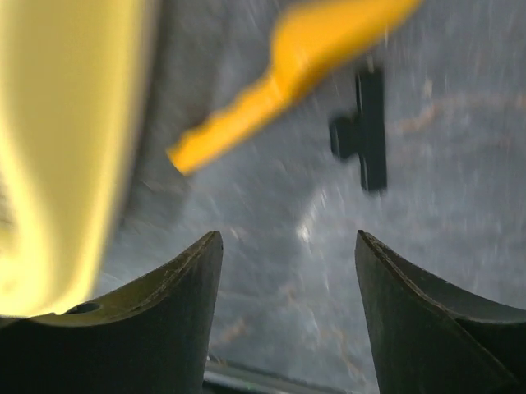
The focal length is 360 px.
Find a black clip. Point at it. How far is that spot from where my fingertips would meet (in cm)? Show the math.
Where the fingertips would meet: pixel (287, 239), depth ≈ 14.9 cm
Black clip: pixel (358, 130), depth ≈ 28.3 cm
Forward = object depth - fingertip depth = 28.3 - 14.9 = 13.4 cm
Right of the fingertips ≈ 5.5 cm
Down from the fingertips ≈ -7.1 cm
Straight-line distance = sqrt(forward^2 + right^2 + down^2) = sqrt(13.4^2 + 5.5^2 + (-7.1)^2) = 16.1 cm
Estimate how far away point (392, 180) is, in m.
0.303
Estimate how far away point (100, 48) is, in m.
0.190
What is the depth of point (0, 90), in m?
0.166
